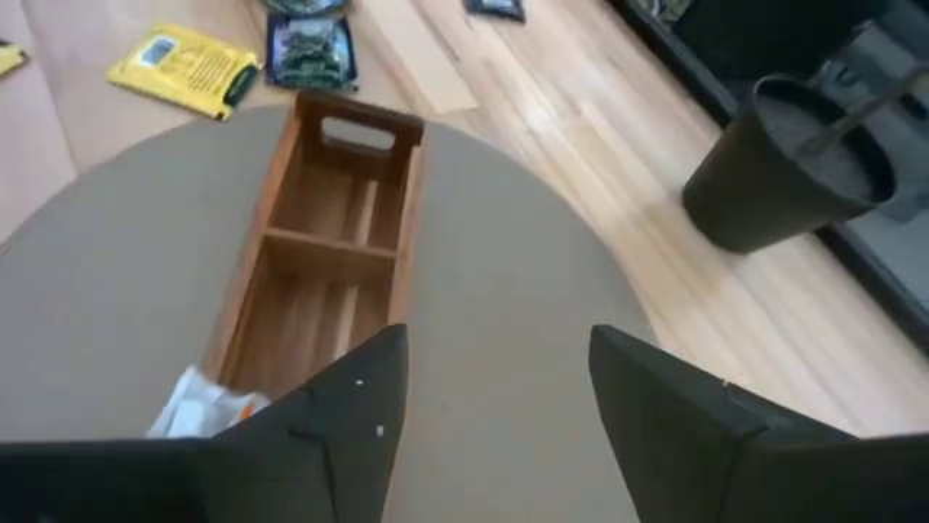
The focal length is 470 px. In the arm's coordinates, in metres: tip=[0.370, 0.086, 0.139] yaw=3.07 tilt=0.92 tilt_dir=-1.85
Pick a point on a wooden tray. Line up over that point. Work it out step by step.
Wooden tray: at (321, 284)
Spot straight below the gripper: (400, 448)
Error right in the picture ~ -0.051 m
Error up in the picture ~ 0.081 m
Picture right, in the arm's axes = (cos(yaw), sin(yaw)) = (cos(3.07), sin(3.07)) = (-0.997, 0.072)
Picture up, in the arm's axes = (-sin(yaw), cos(yaw)) = (-0.072, -0.997)
Move = error right * picture right + error up * picture up = -0.051 * (-0.997, 0.072) + 0.081 * (-0.072, -0.997) = (0.045, -0.084) m
Goal = tip + move = (0.370, 0.086) + (0.045, -0.084) = (0.415, 0.002) m
Distance to move = sqrt(0.045**2 + (-0.084)**2) = 0.095 m
Lined up before moving (within 0.02 m)? 0.095 >= 0.02, so no
